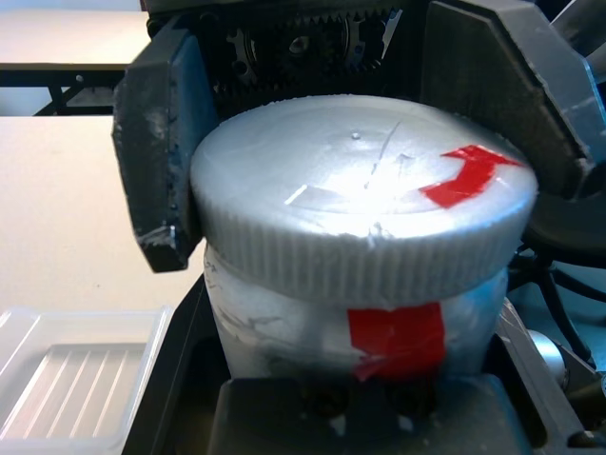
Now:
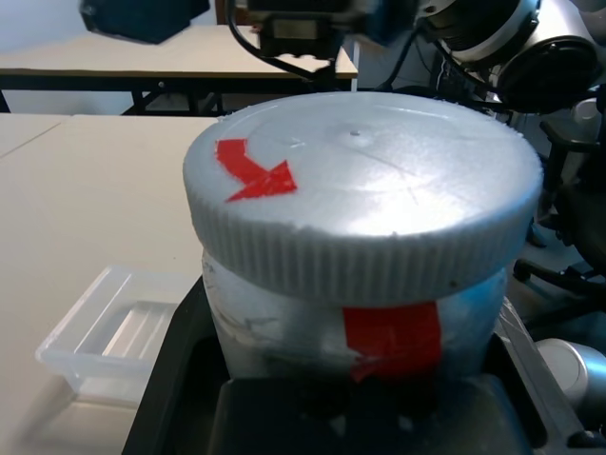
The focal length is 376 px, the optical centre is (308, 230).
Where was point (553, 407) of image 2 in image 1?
on the gripper
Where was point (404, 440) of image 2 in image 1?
on the gripper
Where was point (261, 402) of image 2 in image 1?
on the gripper
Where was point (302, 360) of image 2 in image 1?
on the gripper
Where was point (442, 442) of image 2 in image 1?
on the gripper
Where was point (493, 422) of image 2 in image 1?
on the gripper
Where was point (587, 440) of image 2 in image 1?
on the gripper
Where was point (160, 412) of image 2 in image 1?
on the gripper
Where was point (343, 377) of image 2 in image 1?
on the gripper
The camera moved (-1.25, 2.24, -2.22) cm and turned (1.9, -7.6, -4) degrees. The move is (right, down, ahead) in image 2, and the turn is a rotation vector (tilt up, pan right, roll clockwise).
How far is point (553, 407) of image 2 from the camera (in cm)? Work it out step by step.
In image 1: it moves with the camera, so can't triangulate
Estimated depth ≈ 6.5 cm
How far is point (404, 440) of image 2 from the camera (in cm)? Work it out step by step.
In image 1: it moves with the camera, so can't triangulate
Estimated depth ≈ 5.7 cm
